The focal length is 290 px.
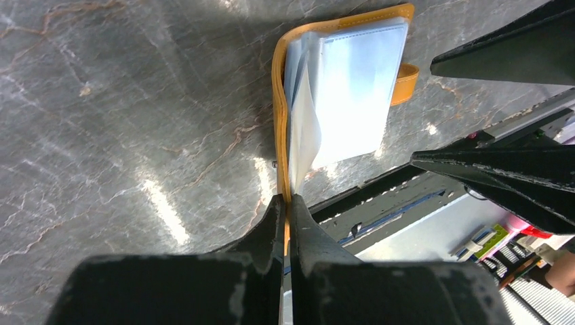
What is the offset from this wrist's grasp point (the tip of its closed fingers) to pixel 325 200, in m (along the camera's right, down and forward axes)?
(0.033, 0.017, 0.133)

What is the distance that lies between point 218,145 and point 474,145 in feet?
1.098

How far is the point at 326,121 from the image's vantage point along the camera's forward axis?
0.611 feet

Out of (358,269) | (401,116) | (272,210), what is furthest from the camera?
(401,116)

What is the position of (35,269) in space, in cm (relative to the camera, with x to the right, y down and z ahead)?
(-15.5, 6.4, 17.6)

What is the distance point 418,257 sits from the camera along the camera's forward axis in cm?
57.3

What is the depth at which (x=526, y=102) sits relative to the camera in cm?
35.9

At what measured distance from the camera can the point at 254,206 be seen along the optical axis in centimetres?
23.7

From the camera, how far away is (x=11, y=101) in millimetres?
119

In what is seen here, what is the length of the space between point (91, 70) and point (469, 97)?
30.8cm

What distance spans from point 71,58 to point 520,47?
0.207 metres

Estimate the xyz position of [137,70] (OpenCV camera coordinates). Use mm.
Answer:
(-71, -43, 134)

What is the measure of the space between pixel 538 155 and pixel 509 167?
0.42 inches

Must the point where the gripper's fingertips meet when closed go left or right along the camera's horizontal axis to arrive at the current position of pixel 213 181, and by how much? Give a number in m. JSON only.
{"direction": "left", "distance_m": 0.051}

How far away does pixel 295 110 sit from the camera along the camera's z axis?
0.156 m

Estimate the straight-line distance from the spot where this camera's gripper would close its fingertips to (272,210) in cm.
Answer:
3.2

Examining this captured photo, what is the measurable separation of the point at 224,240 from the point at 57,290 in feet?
0.375

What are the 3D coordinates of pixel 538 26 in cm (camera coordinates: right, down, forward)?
(11.3, -6.3, 13.3)

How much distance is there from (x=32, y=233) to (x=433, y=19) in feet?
0.916

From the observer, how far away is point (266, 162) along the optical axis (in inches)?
8.32

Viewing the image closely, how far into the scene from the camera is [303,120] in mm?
168

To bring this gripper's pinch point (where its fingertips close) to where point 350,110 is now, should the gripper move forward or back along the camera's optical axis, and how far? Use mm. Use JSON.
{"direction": "forward", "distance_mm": 37}

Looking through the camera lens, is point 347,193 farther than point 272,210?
Yes

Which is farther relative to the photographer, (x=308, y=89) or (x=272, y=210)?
(x=308, y=89)

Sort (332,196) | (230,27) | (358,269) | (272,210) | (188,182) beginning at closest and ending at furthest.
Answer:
(358,269), (272,210), (230,27), (188,182), (332,196)

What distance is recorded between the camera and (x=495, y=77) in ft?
0.560

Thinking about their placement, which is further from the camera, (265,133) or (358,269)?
(265,133)
